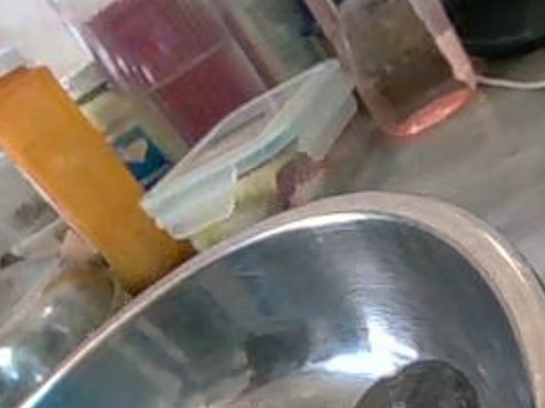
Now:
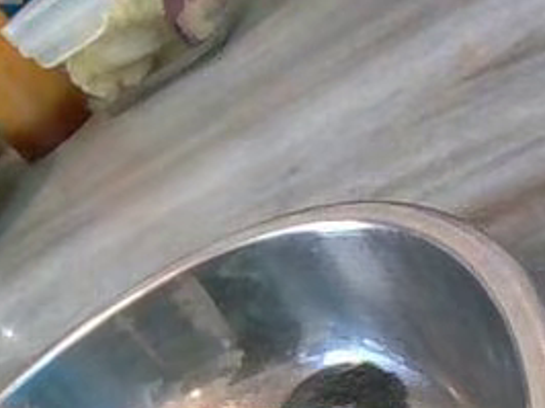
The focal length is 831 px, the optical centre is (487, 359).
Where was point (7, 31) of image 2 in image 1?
[146, 204]
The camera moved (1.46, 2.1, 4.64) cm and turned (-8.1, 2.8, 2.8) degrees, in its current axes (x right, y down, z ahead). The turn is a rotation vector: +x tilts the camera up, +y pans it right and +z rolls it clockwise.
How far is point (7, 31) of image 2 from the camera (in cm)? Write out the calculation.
Same point in image 1: (146, 204)
Lens distortion: small
Without the rotation = (146, 204) rotated by (8.1, -2.8, -2.8) degrees = (73, 93)
Disparity in x = 73 - 7 = 66 px
Pixels from centre = 73 - 487 = -414 px
Depth = (focal length × move right - pixels from centre × move ahead) / disparity = (831 × 1.46 - (-414) × 4.64) / 66 = (1213.26 - (-1920.96)) / 66 = 3134.22 / 66 = 47.5 cm
